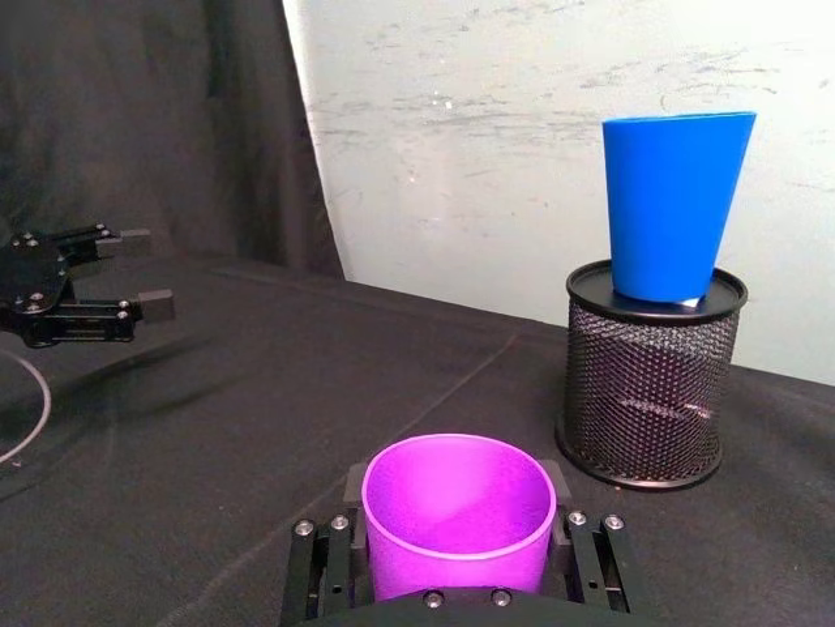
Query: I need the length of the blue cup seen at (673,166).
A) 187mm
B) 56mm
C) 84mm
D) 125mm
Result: C
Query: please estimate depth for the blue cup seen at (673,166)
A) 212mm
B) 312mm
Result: A
